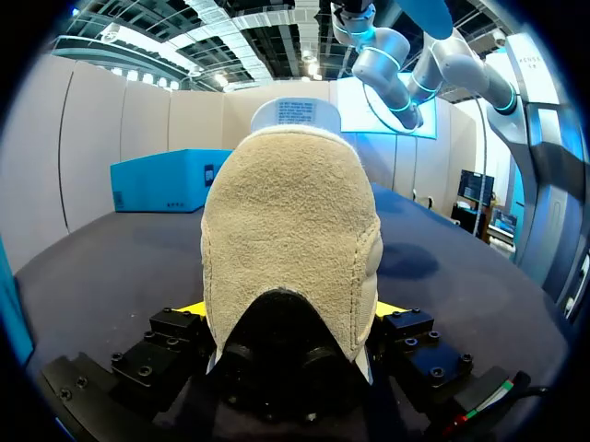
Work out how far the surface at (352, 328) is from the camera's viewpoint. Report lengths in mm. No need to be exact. 60
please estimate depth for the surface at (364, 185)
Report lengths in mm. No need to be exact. 67
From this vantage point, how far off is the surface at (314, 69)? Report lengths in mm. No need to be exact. 4759
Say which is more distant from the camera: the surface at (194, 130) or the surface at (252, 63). surface at (252, 63)
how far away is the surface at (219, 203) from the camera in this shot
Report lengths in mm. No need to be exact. 65
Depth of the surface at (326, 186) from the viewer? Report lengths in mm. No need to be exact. 62
